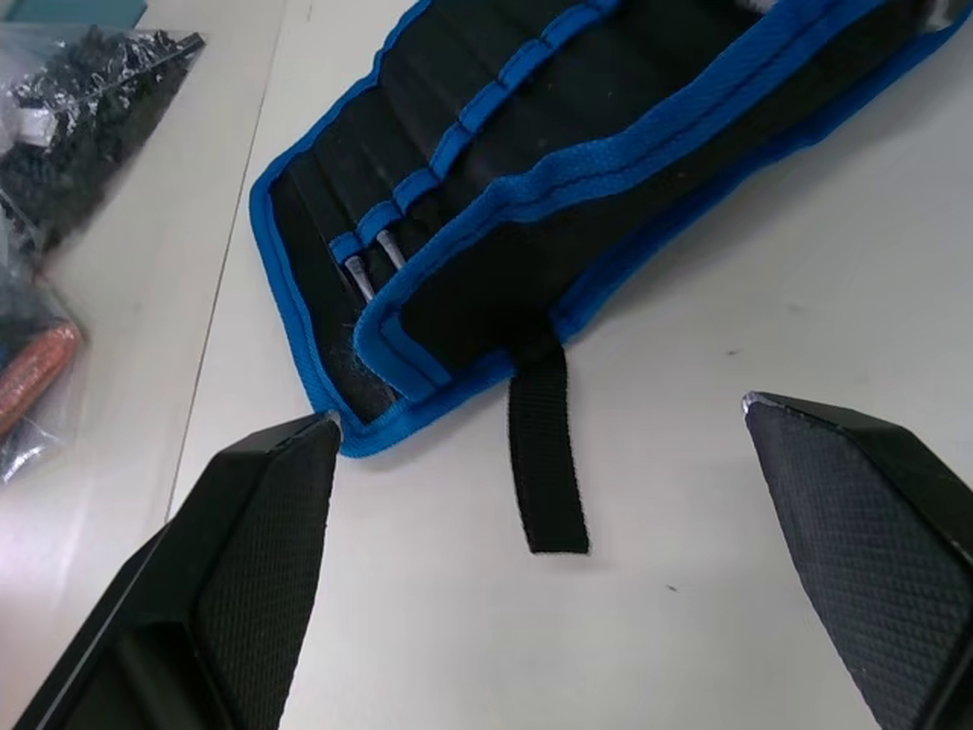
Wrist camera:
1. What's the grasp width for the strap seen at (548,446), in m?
0.016 m
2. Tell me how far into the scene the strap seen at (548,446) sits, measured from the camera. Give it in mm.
157 mm
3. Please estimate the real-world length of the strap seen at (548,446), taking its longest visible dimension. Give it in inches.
2.0 in
